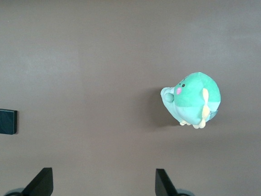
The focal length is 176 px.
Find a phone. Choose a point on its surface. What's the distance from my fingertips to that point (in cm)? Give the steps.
Where the fingertips would meet: pixel (105, 173), depth ≈ 16.4 cm
Phone: pixel (5, 121), depth ≈ 59.4 cm
Ahead = object depth − fingertip depth = 59.4 − 16.4 = 43.0 cm
Right of the fingertips ≈ -37.3 cm
Down from the fingertips ≈ -1.6 cm
Total distance = √(ahead² + right² + down²) = √(43.0² + (-37.3)² + (-1.6)²) = 56.9 cm
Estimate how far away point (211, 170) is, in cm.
59.7
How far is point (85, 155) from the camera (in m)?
0.613
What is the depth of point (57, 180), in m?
0.632
